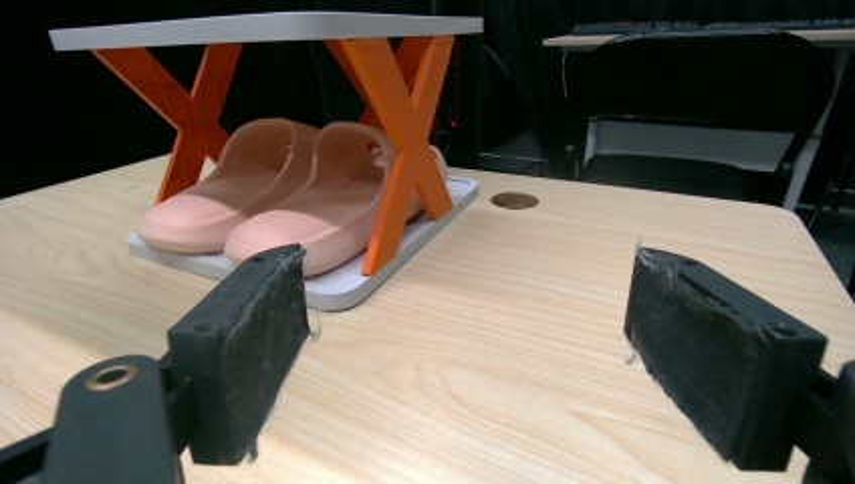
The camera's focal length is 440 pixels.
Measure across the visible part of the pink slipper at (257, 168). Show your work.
Real size ≈ 16.3 cm
Endpoints: (169, 248), (305, 125)
Apparent size = √((305 - 169)² + (248 - 125)²) = 183 px
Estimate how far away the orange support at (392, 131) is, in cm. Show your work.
Real size ≈ 13.9 cm
Endpoints: (390, 46), (397, 251)
Apparent size = √((397 - 390)² + (251 - 46)²) = 205 px
Depth = focal length · real size / apparent size = 440 · 13.9 / 205 = 29.8 cm
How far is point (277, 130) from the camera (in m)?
0.43
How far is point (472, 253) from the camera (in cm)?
35.6
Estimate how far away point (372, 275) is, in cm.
30.1
